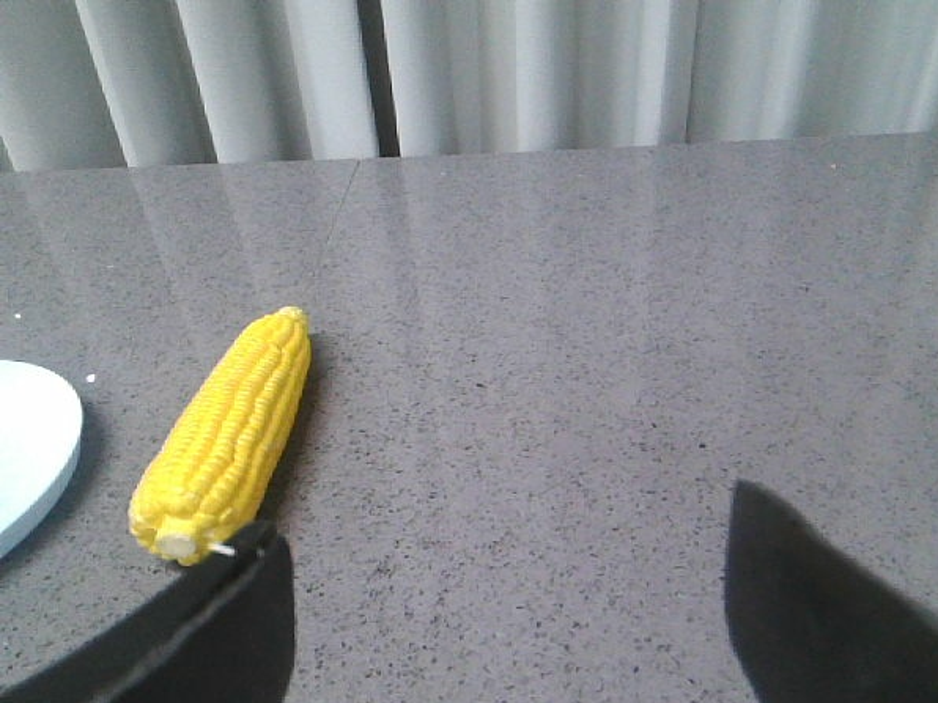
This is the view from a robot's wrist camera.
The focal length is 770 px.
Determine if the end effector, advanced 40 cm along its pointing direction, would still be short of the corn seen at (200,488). no
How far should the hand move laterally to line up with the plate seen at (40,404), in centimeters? For the fingers to line up with the plate seen at (40,404), the hand should shift 24.9 cm left.
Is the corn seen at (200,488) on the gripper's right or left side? Measured against the claw, the corn seen at (200,488) lies left.
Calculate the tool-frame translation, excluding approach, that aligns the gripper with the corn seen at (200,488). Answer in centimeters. The sideways and vertical offset from the gripper's axis to the corn seen at (200,488) is 12.6 cm left and 9.0 cm down.
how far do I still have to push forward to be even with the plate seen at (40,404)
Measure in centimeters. The axial distance from the jaws to the plate seen at (40,404) is 28.2 cm.
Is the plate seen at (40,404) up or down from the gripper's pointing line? To aim directly at the plate seen at (40,404), the end effector must shift, in its own frame, down.
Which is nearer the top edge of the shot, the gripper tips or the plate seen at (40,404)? The plate seen at (40,404) is closer to the top edge than the gripper tips.
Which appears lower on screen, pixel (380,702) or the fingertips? In the photo, pixel (380,702) appears lower than the fingertips.
